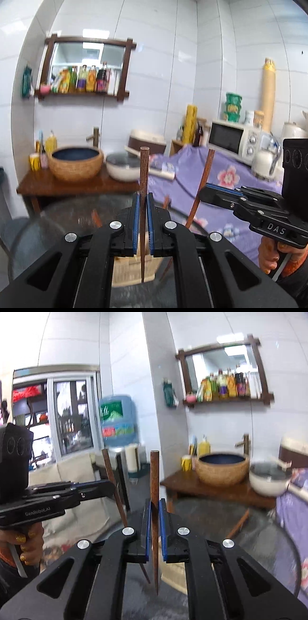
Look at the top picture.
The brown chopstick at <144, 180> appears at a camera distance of 12 cm.
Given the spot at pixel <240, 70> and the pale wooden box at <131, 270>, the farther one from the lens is the spot at pixel <240, 70>.
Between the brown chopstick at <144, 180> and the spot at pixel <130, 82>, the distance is 120 cm.
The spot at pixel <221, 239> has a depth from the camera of 6 cm.
